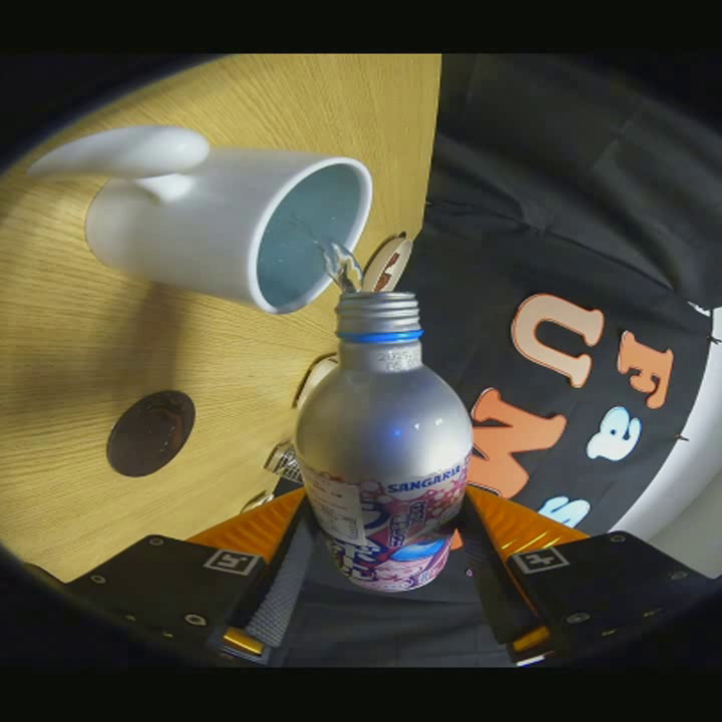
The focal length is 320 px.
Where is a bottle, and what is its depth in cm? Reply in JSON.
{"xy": [384, 422], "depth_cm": 9.8}
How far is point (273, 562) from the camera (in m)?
0.079
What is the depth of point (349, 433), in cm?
9.9
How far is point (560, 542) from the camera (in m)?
0.081
